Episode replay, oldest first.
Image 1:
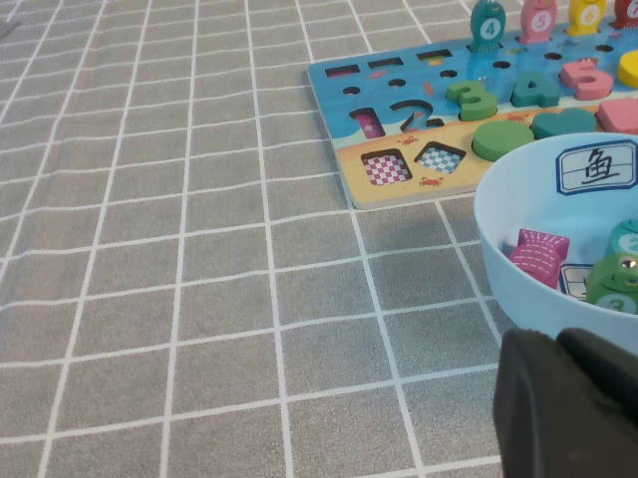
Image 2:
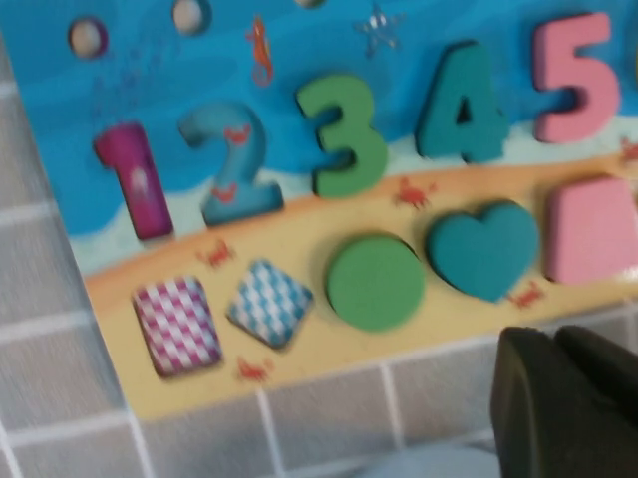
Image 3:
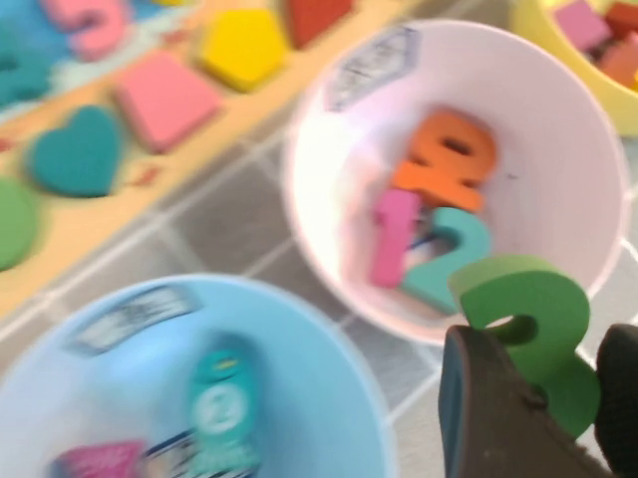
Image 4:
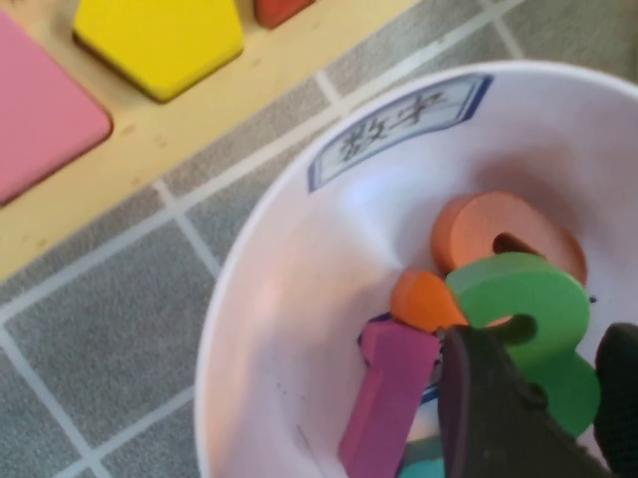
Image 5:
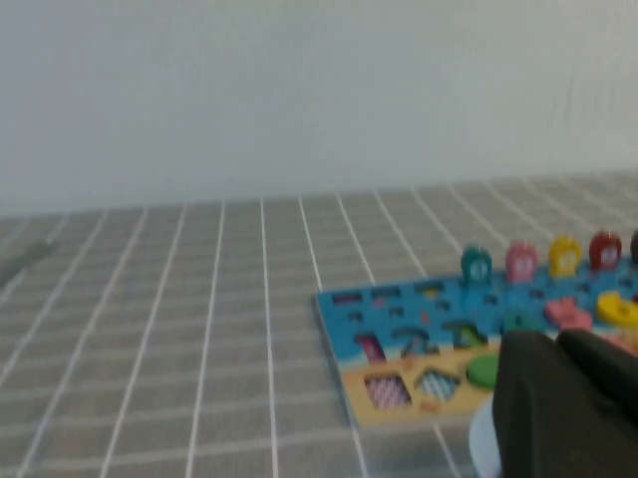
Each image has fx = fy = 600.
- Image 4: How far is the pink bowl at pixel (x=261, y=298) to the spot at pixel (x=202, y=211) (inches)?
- approx 1.0 inches
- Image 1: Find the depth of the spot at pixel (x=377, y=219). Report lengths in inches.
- Roughly 12.9 inches.
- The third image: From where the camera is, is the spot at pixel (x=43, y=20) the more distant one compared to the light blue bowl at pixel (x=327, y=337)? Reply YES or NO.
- YES
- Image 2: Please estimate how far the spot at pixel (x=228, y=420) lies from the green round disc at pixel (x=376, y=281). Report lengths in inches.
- Roughly 3.0 inches.
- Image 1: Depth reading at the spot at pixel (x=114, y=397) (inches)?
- Around 10.2 inches.
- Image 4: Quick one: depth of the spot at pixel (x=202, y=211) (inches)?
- I'd estimate 5.6 inches.
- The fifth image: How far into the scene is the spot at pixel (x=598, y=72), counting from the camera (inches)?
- I'd estimate 29.1 inches.
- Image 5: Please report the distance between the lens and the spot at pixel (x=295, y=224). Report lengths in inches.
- Depth: 26.6 inches.
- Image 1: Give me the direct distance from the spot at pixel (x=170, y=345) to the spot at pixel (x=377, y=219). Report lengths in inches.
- Best guess: 5.0 inches.
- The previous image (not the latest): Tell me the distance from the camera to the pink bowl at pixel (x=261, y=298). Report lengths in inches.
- It's roughly 5.4 inches from the lens.
